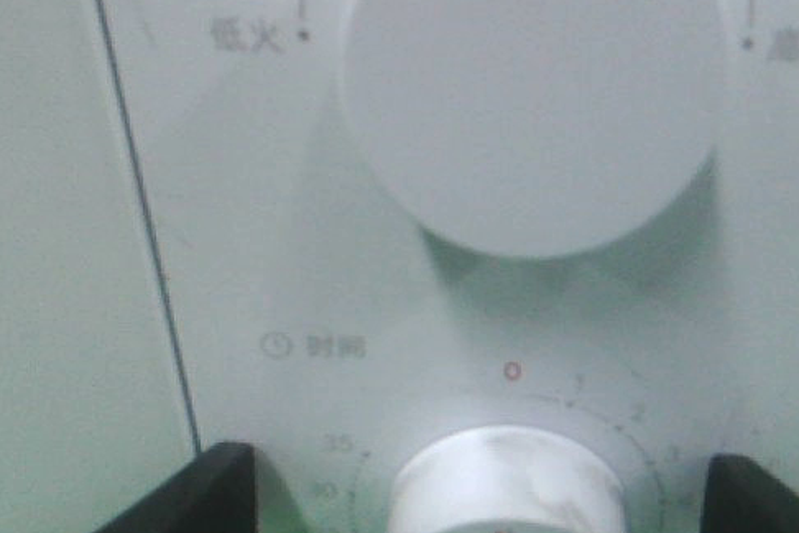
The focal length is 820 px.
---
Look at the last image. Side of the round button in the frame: right.
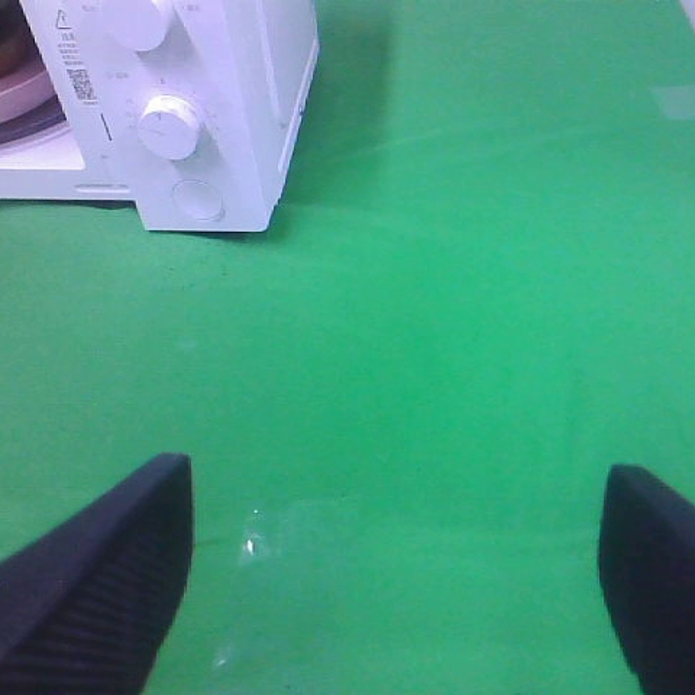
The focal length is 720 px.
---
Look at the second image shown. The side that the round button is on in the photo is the left.
